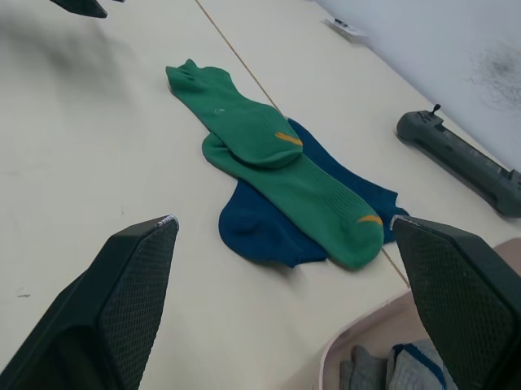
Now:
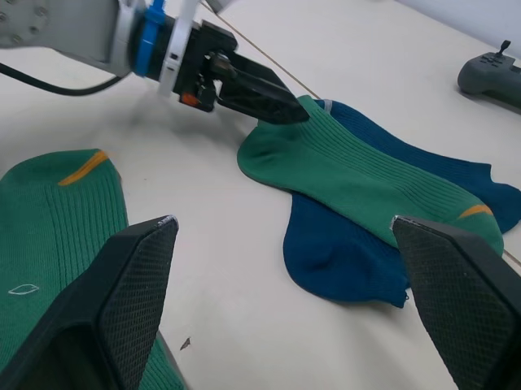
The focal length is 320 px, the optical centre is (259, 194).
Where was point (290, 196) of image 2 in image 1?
[236, 181]
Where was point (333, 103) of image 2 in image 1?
[289, 120]
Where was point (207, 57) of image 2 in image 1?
moved
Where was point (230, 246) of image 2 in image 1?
[181, 206]
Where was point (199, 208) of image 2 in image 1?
[163, 174]
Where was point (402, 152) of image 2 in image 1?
[333, 169]
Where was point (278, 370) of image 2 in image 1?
[195, 292]
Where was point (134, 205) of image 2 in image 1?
[112, 161]
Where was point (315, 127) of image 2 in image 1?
[269, 135]
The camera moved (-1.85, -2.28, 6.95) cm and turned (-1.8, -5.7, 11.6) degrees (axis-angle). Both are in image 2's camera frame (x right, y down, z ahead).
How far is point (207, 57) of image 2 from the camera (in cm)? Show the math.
Same point in image 1: it moved, so can't triangulate
Estimated depth ≈ 24.1 cm
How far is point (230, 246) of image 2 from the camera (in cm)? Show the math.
Same point in image 1: (181, 206)
Lens distortion: small
Corrected for the turn = (181, 206) rotated by (1.8, 5.7, -11.6) degrees = (217, 208)
Parallax in y = 208 − 246 = -38 px
Pixels from centre = 208 − 194 = 14 px
Depth = (focal length × move down − pixels from centre × move ahead) / parallax = (320 × (-2.28) − 14 × 6.95) / (-38) = (-729.6 − 97.3) / (-38) = -826.9 / (-38) = 21.8 cm
